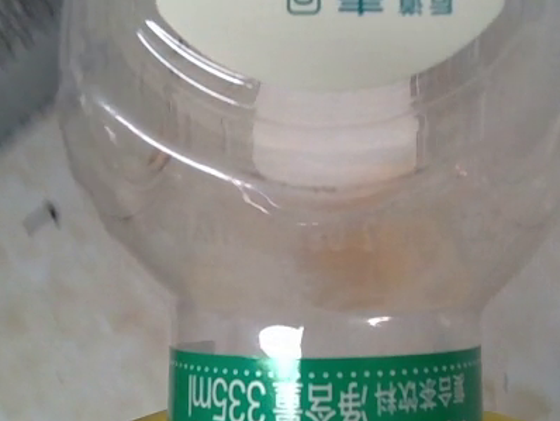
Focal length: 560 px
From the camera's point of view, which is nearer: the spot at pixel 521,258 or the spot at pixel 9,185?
spot at pixel 521,258
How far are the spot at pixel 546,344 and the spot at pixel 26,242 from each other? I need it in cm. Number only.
40.4
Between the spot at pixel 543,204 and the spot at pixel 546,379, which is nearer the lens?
spot at pixel 546,379
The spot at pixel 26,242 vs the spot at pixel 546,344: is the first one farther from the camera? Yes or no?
yes
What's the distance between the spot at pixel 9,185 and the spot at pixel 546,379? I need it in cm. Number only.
47.8
